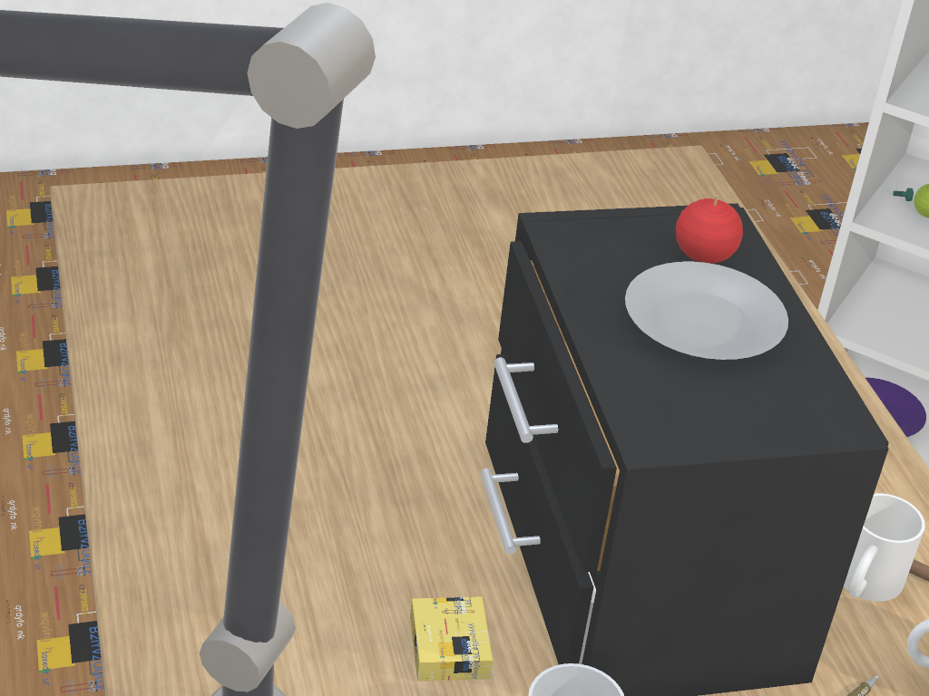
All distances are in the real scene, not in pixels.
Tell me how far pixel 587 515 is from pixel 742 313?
249 mm

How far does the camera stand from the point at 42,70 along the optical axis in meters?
1.03

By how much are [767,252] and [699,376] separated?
219mm

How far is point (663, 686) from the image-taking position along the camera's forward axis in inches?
58.04

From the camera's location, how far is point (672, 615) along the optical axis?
1.41 metres

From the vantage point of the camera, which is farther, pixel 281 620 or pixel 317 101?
pixel 281 620

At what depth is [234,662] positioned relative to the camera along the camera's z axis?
1312mm

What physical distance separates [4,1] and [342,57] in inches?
103.58

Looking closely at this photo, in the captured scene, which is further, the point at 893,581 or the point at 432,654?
the point at 893,581

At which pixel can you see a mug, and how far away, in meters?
(884,556), 1.572 meters

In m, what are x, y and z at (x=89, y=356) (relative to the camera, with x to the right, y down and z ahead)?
(-0.419, 0.010, 1.806)

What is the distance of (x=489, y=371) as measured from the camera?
72.73 inches

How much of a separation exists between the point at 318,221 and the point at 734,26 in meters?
3.00

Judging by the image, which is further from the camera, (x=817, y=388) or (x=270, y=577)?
(x=817, y=388)

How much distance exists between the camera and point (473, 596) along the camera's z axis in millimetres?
1568

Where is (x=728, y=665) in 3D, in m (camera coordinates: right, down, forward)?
(0.241, 0.290, 1.475)

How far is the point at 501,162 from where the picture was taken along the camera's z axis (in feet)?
7.25

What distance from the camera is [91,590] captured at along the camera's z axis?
8.749 ft
